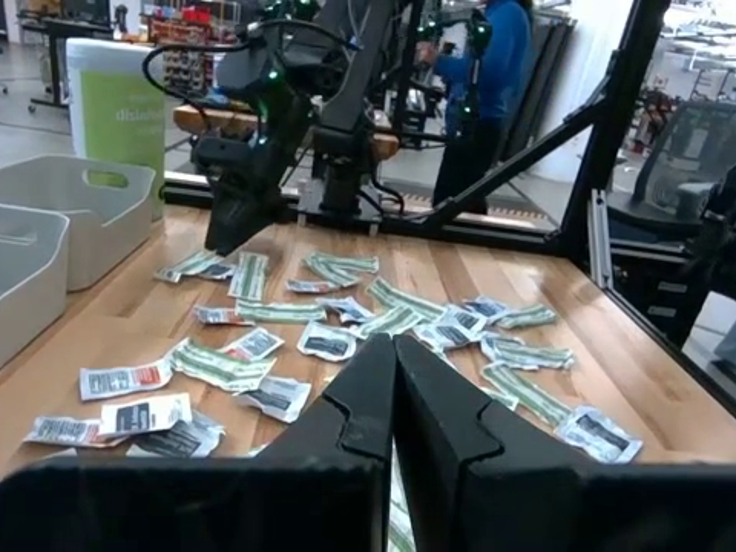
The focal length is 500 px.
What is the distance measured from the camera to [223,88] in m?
0.501

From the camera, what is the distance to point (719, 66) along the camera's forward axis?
2.926 metres

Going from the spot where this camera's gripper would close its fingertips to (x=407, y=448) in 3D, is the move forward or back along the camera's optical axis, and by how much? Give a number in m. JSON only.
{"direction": "back", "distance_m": 0.023}

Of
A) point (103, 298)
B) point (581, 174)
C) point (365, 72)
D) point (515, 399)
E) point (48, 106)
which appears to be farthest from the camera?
point (48, 106)

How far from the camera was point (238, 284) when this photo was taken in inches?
20.61

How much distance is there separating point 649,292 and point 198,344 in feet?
2.300

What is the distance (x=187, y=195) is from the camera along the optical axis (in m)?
0.739

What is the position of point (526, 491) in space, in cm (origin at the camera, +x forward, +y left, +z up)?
(4.5, -1.4, -2.0)

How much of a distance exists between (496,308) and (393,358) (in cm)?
49.4

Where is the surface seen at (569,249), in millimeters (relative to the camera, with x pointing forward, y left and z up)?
(773, -309, 41)

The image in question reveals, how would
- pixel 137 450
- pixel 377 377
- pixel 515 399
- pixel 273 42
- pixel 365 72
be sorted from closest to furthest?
pixel 377 377, pixel 137 450, pixel 515 399, pixel 273 42, pixel 365 72

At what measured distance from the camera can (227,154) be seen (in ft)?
1.618

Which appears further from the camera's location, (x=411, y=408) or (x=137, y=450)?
(x=137, y=450)

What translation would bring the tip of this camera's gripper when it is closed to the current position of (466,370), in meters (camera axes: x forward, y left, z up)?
(0.332, -0.081, -0.063)

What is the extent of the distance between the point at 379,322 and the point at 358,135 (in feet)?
0.981

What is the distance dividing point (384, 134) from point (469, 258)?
0.220 meters

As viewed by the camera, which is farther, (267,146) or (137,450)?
(267,146)

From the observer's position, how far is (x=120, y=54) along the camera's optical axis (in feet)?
1.860

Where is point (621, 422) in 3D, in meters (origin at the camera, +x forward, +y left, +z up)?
(0.408, -0.206, -0.119)

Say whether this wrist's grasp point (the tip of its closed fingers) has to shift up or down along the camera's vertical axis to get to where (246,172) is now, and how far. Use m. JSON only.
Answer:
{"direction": "up", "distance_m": 0.125}

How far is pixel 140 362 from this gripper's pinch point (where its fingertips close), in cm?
32.9

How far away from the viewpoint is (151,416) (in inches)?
12.57

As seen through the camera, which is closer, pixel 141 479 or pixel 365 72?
pixel 141 479

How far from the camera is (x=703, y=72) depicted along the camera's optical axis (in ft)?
9.658

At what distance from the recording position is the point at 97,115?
22.81 inches

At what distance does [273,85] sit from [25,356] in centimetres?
33.2
